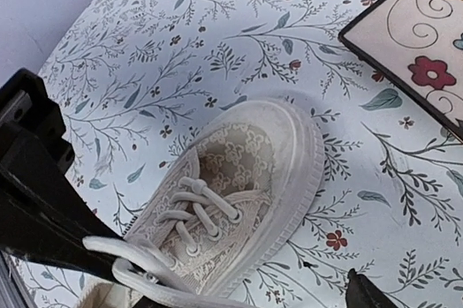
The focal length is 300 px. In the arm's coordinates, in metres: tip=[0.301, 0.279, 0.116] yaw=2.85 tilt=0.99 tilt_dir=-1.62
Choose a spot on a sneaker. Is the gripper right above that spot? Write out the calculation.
Sneaker: pixel (230, 202)
Going straight down, the gripper lands at: (316, 289)
Error right in the picture ~ -0.039 m
Error up in the picture ~ 0.052 m
Picture right, in the arm's axes = (cos(yaw), sin(yaw)) = (cos(2.85), sin(2.85)) = (-0.958, 0.287)
Picture up, in the arm's axes = (-sin(yaw), cos(yaw)) = (-0.287, -0.958)
Move = error right * picture right + error up * picture up = -0.039 * (-0.958, 0.287) + 0.052 * (-0.287, -0.958) = (0.022, -0.061) m
Target = tip + move = (0.301, 0.279) + (0.022, -0.061) = (0.323, 0.218) m
Length of the move = sqrt(0.022**2 + (-0.061)**2) = 0.065 m
Lined up (within 0.02 m)? 0.065 >= 0.02, so no
